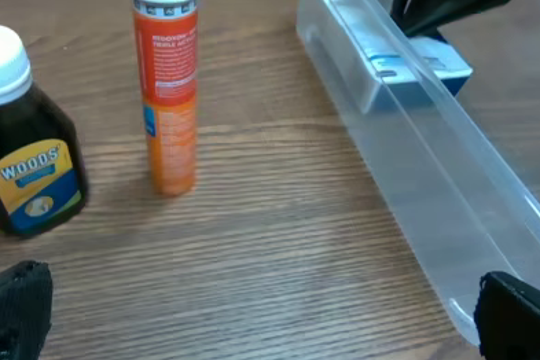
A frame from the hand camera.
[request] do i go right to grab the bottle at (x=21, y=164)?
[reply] No
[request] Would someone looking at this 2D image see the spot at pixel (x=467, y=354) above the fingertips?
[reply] No
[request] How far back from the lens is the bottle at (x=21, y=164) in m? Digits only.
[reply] 0.199
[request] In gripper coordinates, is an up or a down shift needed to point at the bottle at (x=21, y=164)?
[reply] down
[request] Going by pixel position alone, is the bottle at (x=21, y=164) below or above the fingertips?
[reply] Above
